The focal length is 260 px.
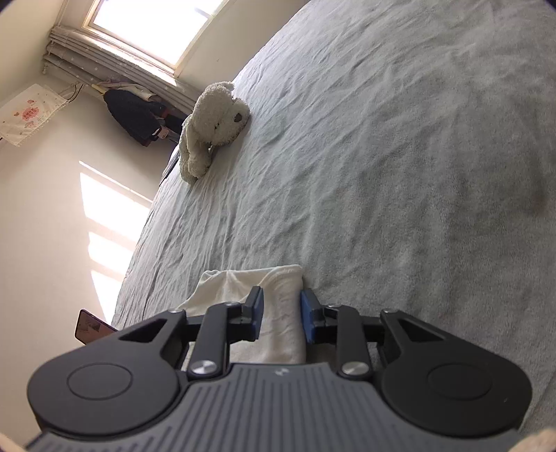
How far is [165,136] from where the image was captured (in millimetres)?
2291

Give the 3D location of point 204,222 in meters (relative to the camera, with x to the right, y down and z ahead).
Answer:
(-0.121, -0.013, 0.400)

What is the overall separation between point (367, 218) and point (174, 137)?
8.832 ft

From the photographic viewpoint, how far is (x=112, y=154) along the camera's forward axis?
1965 mm

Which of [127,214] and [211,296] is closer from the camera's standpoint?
[211,296]

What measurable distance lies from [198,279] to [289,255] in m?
0.167

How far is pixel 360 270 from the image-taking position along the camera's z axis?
0.454ft

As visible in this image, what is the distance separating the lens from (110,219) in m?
1.730

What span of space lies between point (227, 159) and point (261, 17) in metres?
2.116

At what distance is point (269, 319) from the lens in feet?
0.499

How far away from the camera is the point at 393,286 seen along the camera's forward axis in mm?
118

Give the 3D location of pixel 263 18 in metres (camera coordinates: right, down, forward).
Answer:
(-0.143, -1.855, 1.696)

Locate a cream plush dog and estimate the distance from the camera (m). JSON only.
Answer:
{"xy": [212, 129], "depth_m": 0.507}

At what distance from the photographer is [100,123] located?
196.5 centimetres

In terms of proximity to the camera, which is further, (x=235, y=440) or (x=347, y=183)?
(x=347, y=183)

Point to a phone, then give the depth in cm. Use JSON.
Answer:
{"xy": [92, 329], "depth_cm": 41.3}

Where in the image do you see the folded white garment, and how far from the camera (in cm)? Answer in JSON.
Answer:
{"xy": [281, 282], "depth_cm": 15.6}

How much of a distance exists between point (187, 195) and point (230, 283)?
1.441 ft

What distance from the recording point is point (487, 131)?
100mm

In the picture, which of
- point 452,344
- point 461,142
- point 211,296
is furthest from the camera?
point 211,296
